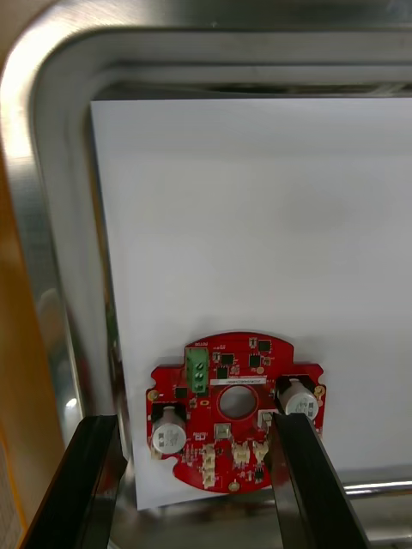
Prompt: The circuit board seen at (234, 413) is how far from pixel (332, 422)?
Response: 6 centimetres

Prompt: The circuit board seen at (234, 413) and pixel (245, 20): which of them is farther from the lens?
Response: The circuit board seen at (234, 413)

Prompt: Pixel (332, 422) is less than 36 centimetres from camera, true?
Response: Yes

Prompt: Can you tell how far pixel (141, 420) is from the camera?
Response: 18 centimetres

